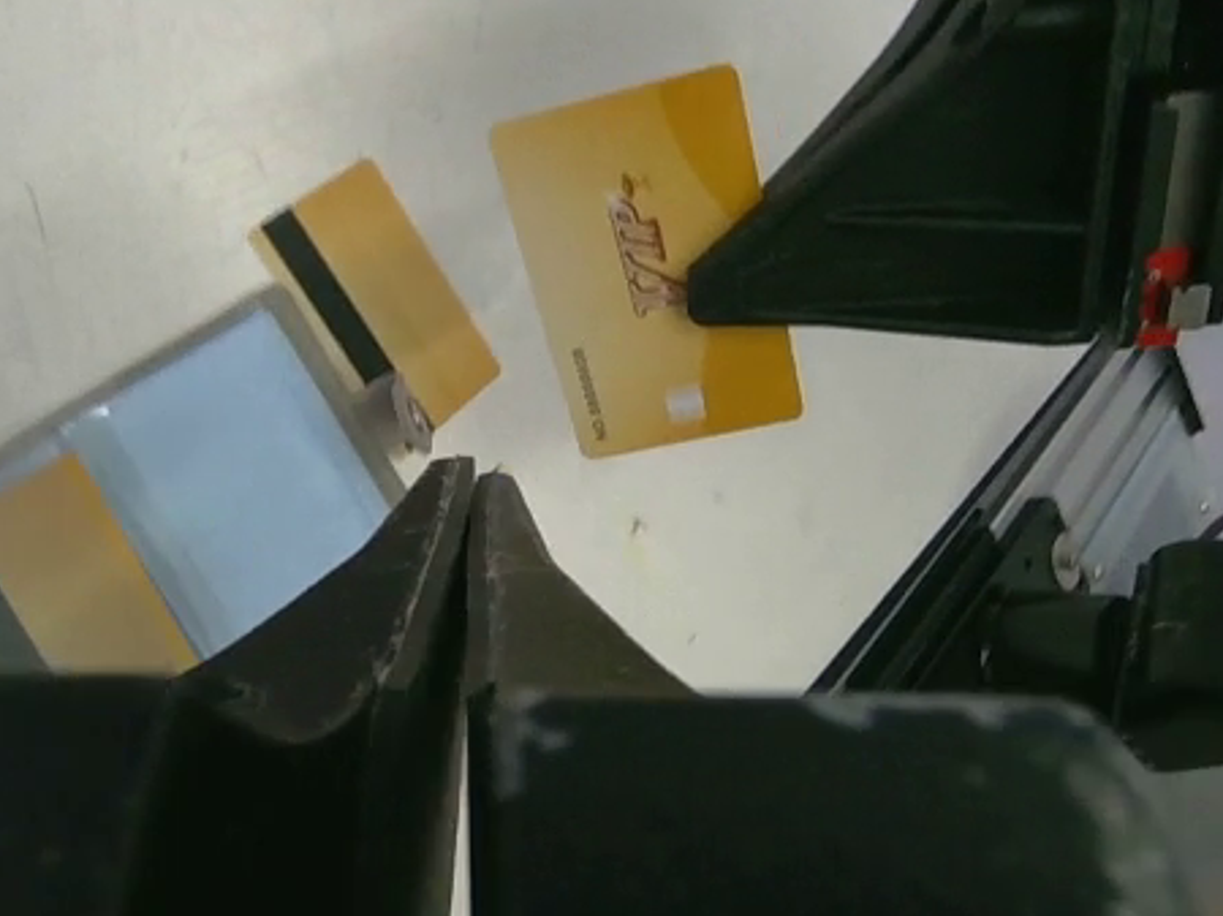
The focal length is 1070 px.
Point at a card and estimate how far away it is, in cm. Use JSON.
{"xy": [626, 180], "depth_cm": 22.9}
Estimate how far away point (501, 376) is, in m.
0.368
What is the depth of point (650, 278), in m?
0.237
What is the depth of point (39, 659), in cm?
24.1
